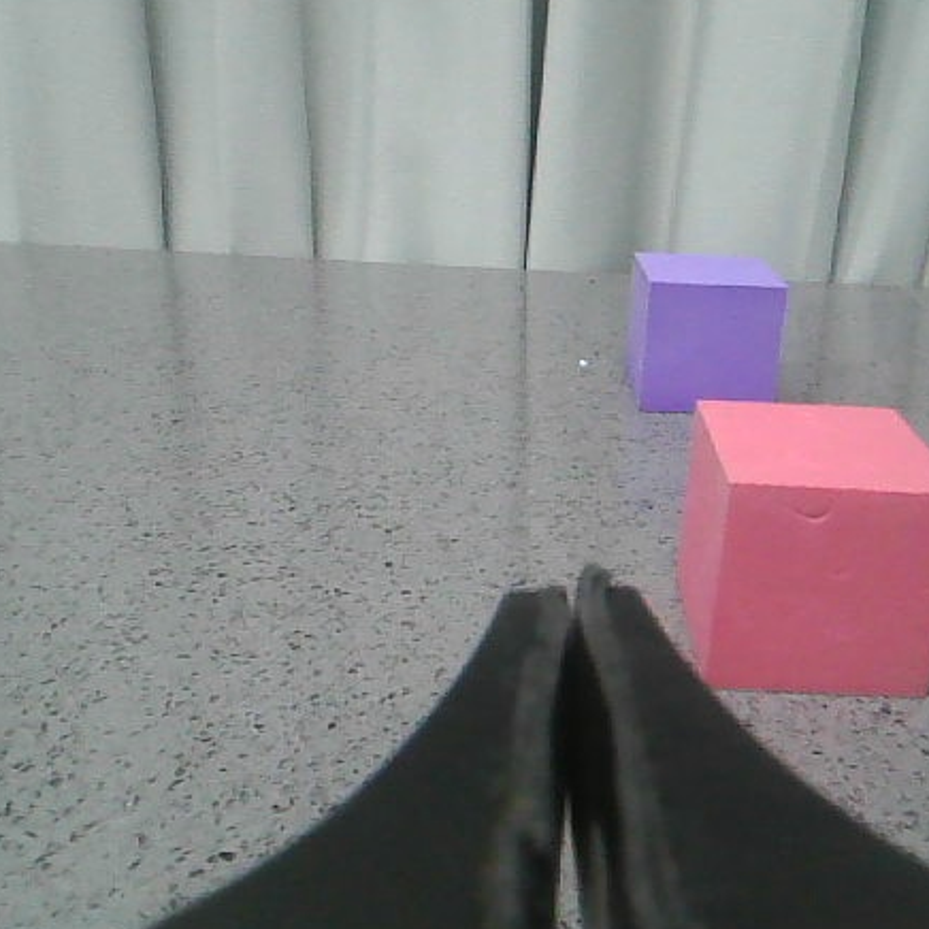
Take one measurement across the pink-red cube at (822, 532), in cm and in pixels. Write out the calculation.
Physical size ≈ 8.2 cm
Opposite edges: (814, 692), (830, 405)
Apparent size = √((830 - 814)² + (692 - 405)²) = 287 px
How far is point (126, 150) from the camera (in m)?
0.681
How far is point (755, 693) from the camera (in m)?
0.274
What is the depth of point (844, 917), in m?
0.060
